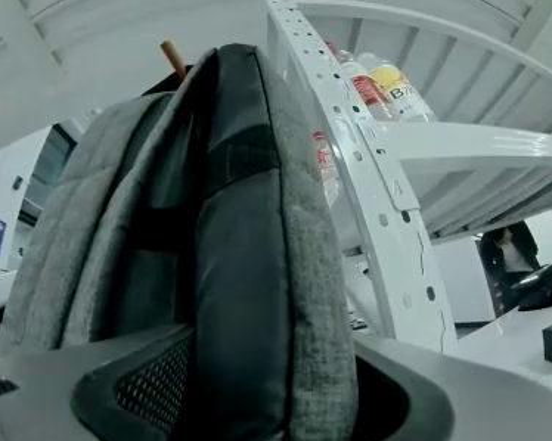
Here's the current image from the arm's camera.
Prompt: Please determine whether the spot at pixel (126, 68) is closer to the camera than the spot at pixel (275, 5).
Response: No.

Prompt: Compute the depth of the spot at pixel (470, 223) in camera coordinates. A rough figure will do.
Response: 717 millimeters.

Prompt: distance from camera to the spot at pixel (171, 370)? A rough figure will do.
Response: 78 millimeters.

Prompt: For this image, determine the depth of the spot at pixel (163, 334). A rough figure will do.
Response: 82 millimeters.

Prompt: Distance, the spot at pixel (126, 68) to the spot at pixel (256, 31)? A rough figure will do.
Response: 835 millimeters.

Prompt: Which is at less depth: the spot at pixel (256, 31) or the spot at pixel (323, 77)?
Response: The spot at pixel (323, 77).

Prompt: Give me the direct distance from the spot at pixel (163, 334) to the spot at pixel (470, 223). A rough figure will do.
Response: 1015 millimeters.

